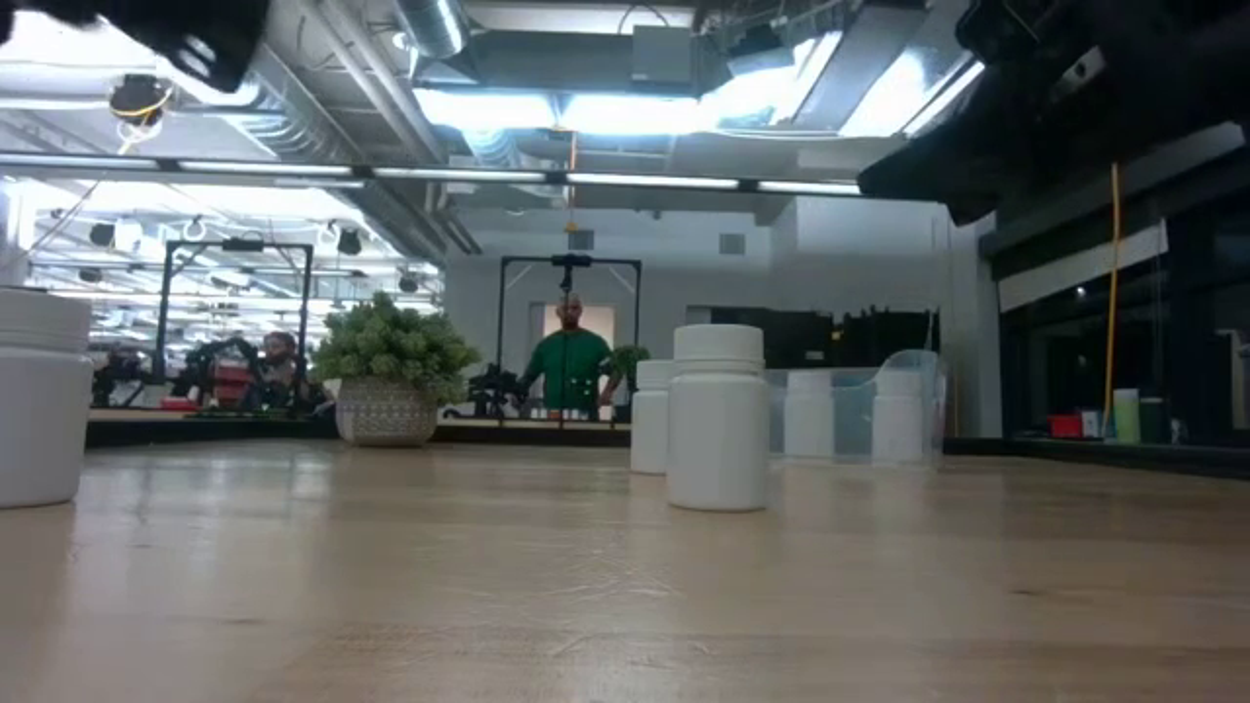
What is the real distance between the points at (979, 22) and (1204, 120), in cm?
11.9
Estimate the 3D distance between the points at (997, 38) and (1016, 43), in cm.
1.3
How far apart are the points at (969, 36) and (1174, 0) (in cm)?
9.1
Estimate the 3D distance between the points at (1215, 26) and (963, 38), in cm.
11.1
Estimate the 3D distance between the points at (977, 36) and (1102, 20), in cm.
11.9
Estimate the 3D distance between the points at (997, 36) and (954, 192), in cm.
8.7
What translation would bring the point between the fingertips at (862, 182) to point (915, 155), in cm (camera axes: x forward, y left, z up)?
-1.5, -2.2, 1.0
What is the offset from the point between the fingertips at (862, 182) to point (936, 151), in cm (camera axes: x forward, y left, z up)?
-1.8, -3.2, 1.1
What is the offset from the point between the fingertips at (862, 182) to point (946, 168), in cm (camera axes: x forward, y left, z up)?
-2.1, -3.6, 0.2
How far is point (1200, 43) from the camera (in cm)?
30.6
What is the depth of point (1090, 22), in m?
0.251
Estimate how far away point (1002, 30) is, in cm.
34.0
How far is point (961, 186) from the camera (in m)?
0.331
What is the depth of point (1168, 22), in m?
0.366
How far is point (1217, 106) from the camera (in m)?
0.313
